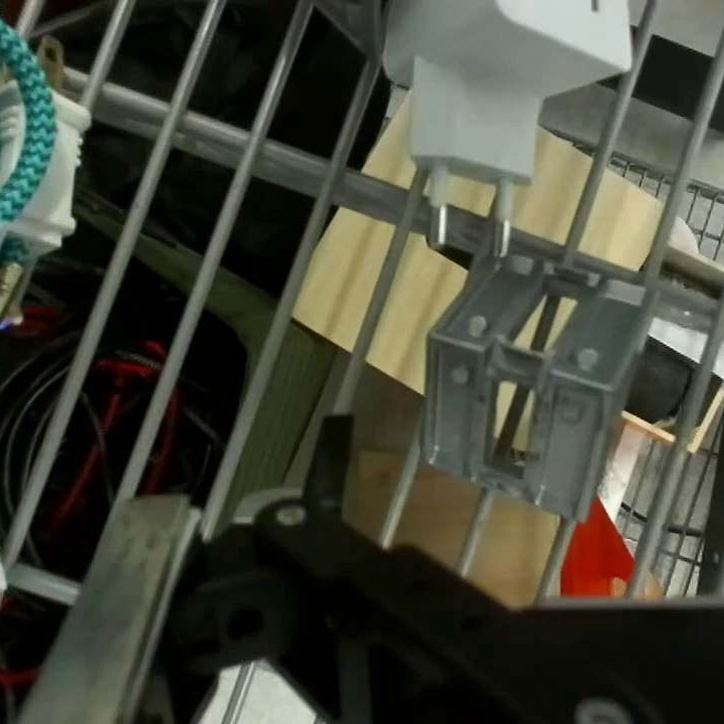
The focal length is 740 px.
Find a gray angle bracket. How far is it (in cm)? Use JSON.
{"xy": [574, 375], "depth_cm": 16.4}
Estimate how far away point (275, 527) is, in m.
0.110
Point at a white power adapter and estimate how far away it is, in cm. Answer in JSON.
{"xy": [485, 56], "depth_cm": 15.3}
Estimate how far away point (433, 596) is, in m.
0.088
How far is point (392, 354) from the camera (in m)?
0.394
